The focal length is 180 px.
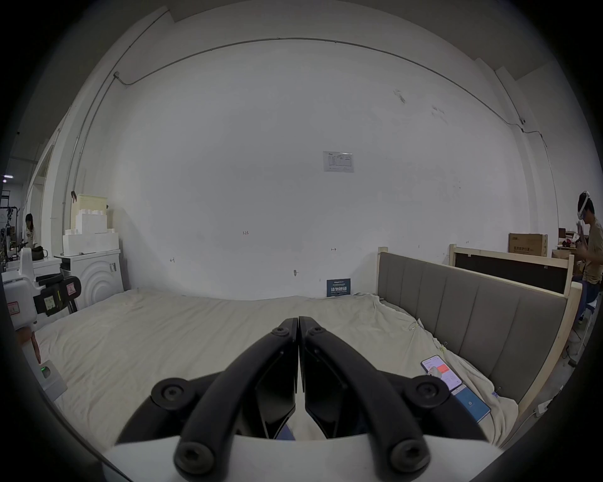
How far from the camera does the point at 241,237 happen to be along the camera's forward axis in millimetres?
1204

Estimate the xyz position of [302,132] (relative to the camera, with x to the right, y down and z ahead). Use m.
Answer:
(0.005, -0.822, 1.186)

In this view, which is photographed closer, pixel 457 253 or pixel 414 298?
pixel 414 298

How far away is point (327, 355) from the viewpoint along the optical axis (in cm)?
6.6

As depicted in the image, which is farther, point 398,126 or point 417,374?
point 398,126

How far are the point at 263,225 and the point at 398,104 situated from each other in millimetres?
1678

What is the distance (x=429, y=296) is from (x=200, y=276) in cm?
143.6

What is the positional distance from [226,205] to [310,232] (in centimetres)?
62.8

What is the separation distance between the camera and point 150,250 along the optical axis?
1166 millimetres

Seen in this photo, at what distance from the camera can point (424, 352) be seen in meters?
0.461

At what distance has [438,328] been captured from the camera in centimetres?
50.8

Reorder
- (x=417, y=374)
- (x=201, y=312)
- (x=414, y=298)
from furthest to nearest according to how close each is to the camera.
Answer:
(x=201, y=312), (x=414, y=298), (x=417, y=374)

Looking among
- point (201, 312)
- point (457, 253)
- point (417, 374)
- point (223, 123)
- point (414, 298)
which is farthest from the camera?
point (457, 253)

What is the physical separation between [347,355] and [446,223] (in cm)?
177.9

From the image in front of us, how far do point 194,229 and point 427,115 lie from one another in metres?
2.416

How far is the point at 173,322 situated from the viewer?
0.704m

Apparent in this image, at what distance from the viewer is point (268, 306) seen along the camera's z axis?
3.462 ft

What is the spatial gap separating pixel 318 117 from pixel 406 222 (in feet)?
3.548

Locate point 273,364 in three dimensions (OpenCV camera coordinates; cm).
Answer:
(-1.2, 5.2, 6.3)

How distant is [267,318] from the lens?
869 millimetres

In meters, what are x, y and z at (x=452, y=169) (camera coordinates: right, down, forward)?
(1.477, -0.707, 1.248)

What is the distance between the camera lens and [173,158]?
114.5 cm

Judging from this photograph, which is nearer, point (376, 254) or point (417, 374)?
point (417, 374)
